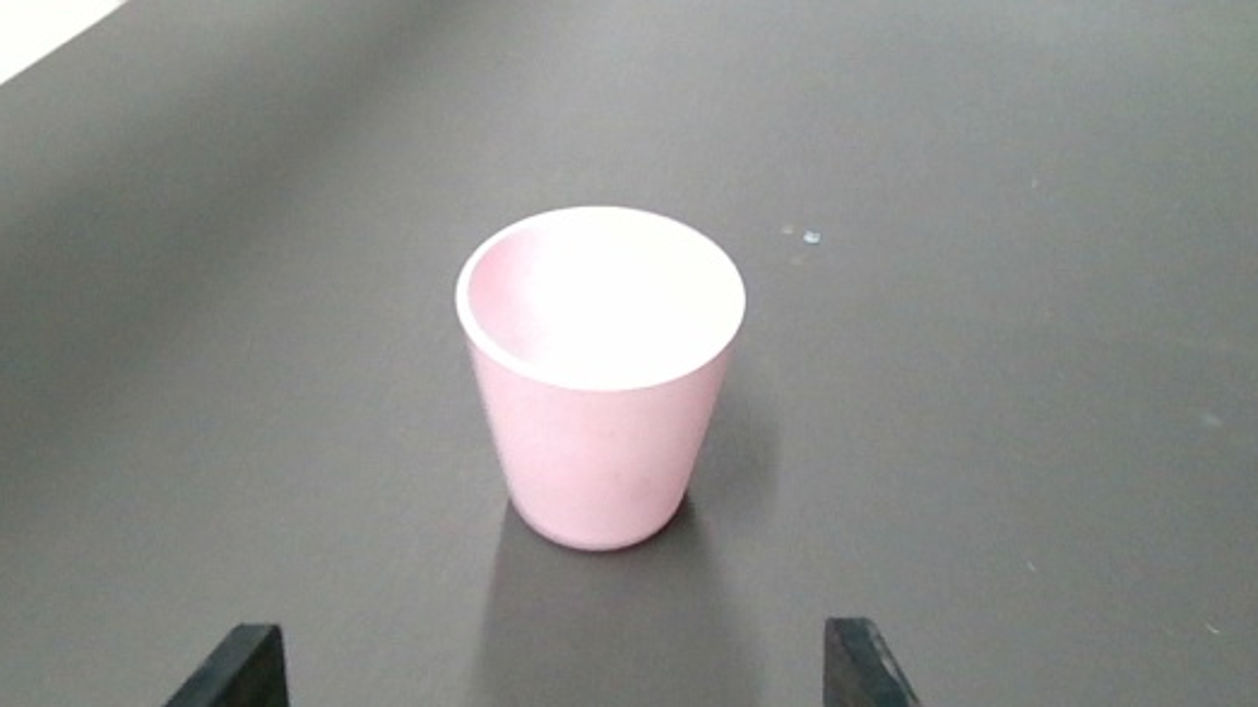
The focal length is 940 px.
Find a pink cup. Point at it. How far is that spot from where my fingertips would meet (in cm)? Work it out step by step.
Where the fingertips would meet: at (560, 684), depth ~ 16.4 cm
Pink cup: at (602, 311), depth ~ 29.0 cm
Forward = object depth - fingertip depth = 29.0 - 16.4 = 12.6 cm
Right of the fingertips ~ 0.5 cm
Down from the fingertips ~ -6.9 cm
Total distance = sqrt(forward**2 + right**2 + down**2) = sqrt(12.6**2 + 0.5**2 + (-6.9)**2) = 14.4 cm
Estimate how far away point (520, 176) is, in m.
0.438
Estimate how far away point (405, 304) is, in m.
0.367
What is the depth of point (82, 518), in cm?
28.4
